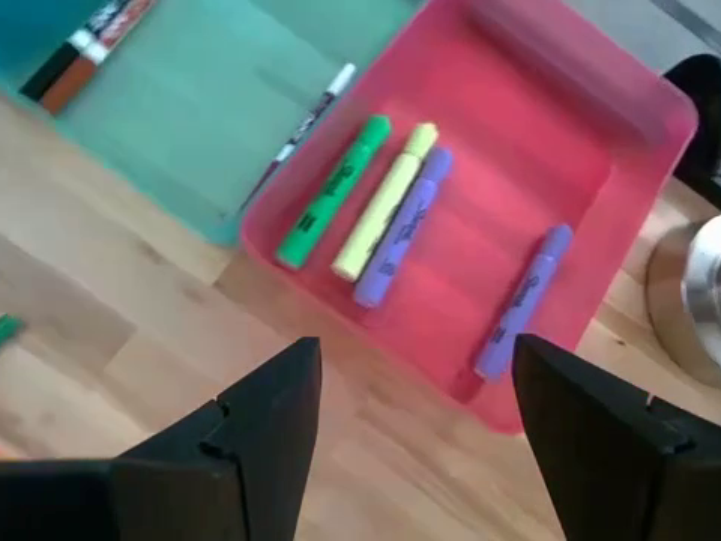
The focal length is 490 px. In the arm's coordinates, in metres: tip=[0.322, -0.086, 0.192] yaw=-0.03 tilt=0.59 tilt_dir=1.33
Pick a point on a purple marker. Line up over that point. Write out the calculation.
Purple marker: pixel (496, 353)
Going straight down, the gripper lands at: (346, 373)
Error right in the picture ≈ 0.094 m
Error up in the picture ≈ 0.013 m
Picture right, in the arm's axes = (cos(yaw), sin(yaw)) = (cos(-0.03), sin(-0.03)) = (1.000, -0.030)
Picture up, in the arm's axes = (-sin(yaw), cos(yaw)) = (0.030, 1.000)
Move = error right × picture right + error up × picture up = 0.094 × (1.000, -0.030) + 0.013 × (0.030, 1.000) = (0.094, 0.010) m
New position = tip + move = (0.322, -0.086) + (0.094, 0.010) = (0.416, -0.076) m
Distance to move = √(0.094² + 0.010²) = 0.095 m
Lined up before moving (within 0.02 m)? 0.095 ≥ 0.02, so no
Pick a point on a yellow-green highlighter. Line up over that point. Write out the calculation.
Yellow-green highlighter: pixel (353, 257)
Going straight down, the gripper lands at: (346, 373)
Error right in the picture ≈ 0.002 m
Error up in the picture ≈ 0.070 m
Picture right, in the arm's axes = (cos(yaw), sin(yaw)) = (cos(-0.03), sin(-0.03)) = (1.000, -0.030)
Picture up, in the arm's axes = (-sin(yaw), cos(yaw)) = (0.030, 1.000)
Move = error right × picture right + error up × picture up = 0.002 × (1.000, -0.030) + 0.070 × (0.030, 1.000) = (0.004, 0.070) m
New position = tip + move = (0.322, -0.086) + (0.004, 0.070) = (0.326, -0.016) m
Distance to move = √(0.004² + 0.070²) = 0.070 m
Lined up before moving (within 0.02 m)? 0.070 ≥ 0.02, so no
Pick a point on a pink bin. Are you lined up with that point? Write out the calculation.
Pink bin: pixel (567, 126)
Going straight down, the gripper lands at: (346, 373)
Error right in the picture ≈ 0.165 m
Error up in the picture ≈ 0.186 m
Picture right, in the arm's axes = (cos(yaw), sin(yaw)) = (cos(-0.03), sin(-0.03)) = (1.000, -0.030)
Picture up, in the arm's axes = (-sin(yaw), cos(yaw)) = (0.030, 1.000)
Move = error right × picture right + error up × picture up = 0.165 × (1.000, -0.030) + 0.186 × (0.030, 1.000) = (0.171, 0.181) m
New position = tip + move = (0.322, -0.086) + (0.171, 0.181) = (0.493, 0.095) m
Distance to move = √(0.171² + 0.181²) = 0.249 m
Lined up (within 0.02 m)? 0.249 ≥ 0.02, so no
